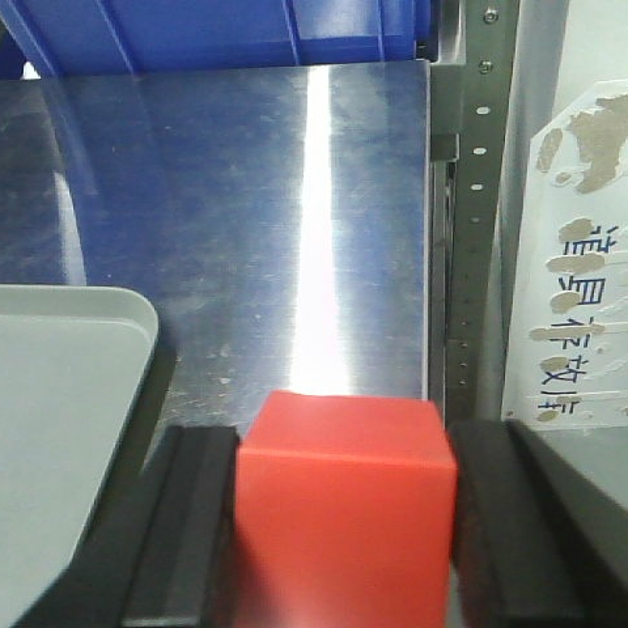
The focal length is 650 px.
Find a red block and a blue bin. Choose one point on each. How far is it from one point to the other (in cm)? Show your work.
Red block: at (347, 480), depth ≈ 9.4 cm
Blue bin: at (64, 35), depth ≈ 50.9 cm
Difference across the image ≈ 31.5 cm
Depth difference = 50.9 - 9.4 = 41.5 cm
Straight-line distance = √(difference across the image² + depth difference²) = √(31.5² + 41.5²) = 52.1 cm
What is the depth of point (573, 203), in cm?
80.9
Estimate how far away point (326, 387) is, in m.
0.31
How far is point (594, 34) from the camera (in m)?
0.69
